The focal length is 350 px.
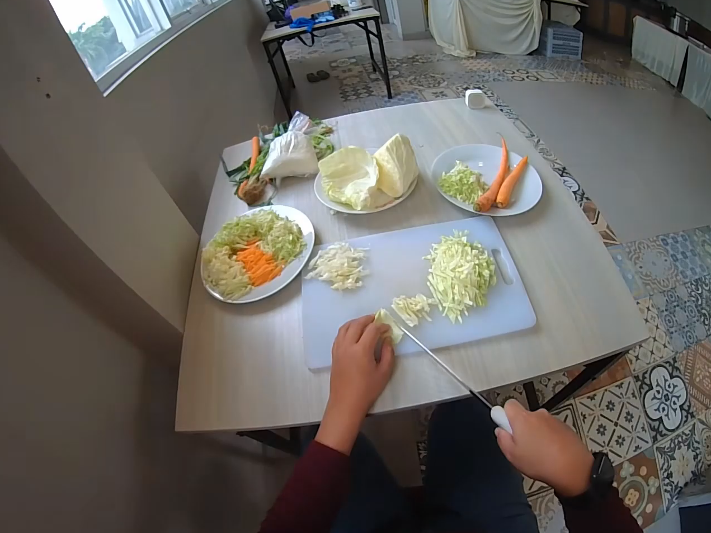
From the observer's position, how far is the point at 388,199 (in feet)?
2.18

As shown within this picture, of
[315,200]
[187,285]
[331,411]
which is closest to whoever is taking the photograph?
[331,411]

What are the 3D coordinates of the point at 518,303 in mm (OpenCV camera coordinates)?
(250, 51, 482)

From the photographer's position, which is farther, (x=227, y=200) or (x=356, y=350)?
(x=227, y=200)

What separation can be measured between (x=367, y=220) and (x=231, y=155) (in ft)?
1.67

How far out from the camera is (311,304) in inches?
21.51

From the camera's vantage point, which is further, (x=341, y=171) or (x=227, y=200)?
(x=227, y=200)

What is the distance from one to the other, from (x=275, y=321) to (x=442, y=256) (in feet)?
0.94

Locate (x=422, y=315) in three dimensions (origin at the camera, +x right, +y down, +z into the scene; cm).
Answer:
(9.9, 7.1, 49.4)

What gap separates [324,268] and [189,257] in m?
0.31

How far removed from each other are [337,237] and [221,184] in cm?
38.6

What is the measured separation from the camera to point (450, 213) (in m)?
0.62

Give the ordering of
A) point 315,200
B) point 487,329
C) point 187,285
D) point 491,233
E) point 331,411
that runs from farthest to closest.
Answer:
point 315,200 → point 187,285 → point 491,233 → point 487,329 → point 331,411

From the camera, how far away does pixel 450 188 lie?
621 mm

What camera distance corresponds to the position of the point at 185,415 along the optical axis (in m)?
0.47

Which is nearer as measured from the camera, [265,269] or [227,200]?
[265,269]

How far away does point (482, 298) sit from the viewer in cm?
48.9

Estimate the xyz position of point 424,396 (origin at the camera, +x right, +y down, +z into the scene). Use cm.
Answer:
(9.4, 17.3, 43.3)

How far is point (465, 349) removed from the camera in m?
0.46

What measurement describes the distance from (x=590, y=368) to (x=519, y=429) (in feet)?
1.40

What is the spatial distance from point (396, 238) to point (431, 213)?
99 millimetres

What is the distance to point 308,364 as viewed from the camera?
0.49 meters

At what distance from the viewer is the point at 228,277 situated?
573 millimetres
